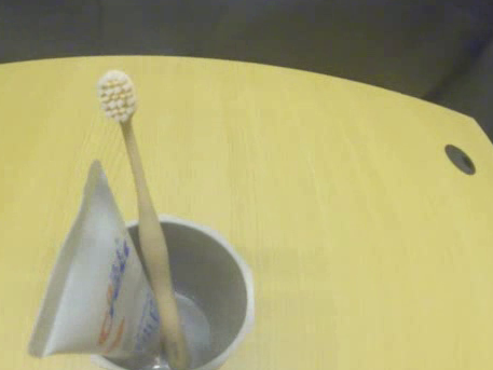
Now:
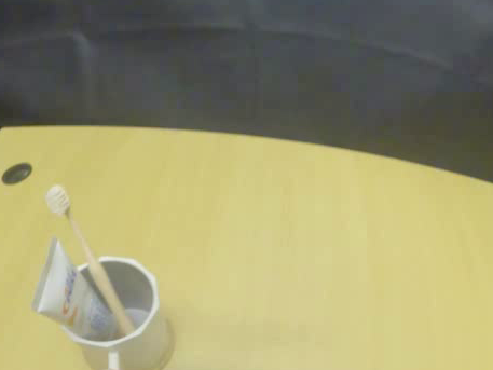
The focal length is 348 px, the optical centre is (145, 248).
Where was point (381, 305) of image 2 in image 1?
[245, 214]
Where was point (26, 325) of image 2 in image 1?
out of view
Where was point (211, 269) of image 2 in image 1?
[22, 191]
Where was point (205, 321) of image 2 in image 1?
[10, 252]
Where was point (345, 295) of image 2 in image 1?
[192, 204]
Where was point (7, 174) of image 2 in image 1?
out of view
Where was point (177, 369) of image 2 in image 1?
out of view
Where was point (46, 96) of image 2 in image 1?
out of view
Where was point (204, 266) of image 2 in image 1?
[14, 190]
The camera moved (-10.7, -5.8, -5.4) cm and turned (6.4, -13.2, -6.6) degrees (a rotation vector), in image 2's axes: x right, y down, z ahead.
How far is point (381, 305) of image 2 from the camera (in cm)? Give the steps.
Match in image 1: (245, 214)
Lens distortion: too large to triangulate
Depth ≈ 30.3 cm
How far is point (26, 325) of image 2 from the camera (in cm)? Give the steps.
Match in image 1: out of view, so can't triangulate
Depth ≈ 36.8 cm
